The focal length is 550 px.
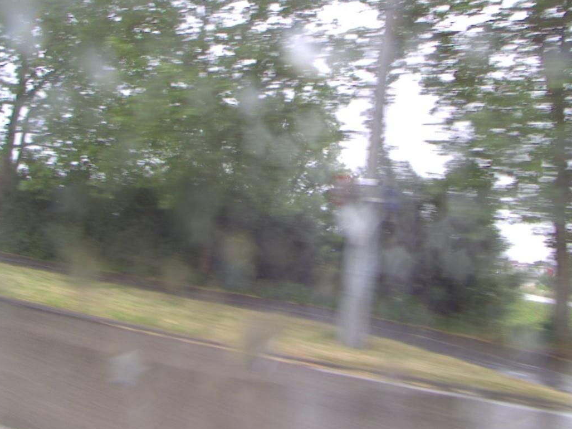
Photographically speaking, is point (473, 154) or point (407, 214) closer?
point (473, 154)

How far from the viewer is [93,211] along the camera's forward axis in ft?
71.7

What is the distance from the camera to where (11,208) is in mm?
23568

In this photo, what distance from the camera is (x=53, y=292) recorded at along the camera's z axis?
40.3 feet

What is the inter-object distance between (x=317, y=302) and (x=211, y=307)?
4.30 m

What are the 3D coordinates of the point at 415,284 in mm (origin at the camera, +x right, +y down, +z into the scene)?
(5215, 2707, 21931)

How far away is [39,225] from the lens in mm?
22454

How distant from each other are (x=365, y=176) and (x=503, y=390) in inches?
173

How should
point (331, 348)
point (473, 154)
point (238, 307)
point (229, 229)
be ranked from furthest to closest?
1. point (229, 229)
2. point (238, 307)
3. point (473, 154)
4. point (331, 348)

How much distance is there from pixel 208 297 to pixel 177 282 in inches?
122

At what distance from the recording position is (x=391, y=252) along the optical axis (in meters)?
18.5

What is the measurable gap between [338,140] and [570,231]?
636 cm

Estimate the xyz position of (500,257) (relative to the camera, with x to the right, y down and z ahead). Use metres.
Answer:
(7.22, 1.39, 18.36)

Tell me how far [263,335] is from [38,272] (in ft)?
31.8

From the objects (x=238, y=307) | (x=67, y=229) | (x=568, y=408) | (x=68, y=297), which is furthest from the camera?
(x=67, y=229)

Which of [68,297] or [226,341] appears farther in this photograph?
[68,297]

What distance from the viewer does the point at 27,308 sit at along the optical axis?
1031cm

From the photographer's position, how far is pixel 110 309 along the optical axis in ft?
35.1

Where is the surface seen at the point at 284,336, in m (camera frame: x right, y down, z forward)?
(-0.03, 2.27, 10.42)

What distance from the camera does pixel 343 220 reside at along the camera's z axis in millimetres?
21253

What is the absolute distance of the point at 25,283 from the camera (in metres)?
13.2

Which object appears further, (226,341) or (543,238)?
(543,238)

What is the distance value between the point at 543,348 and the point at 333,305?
5989mm
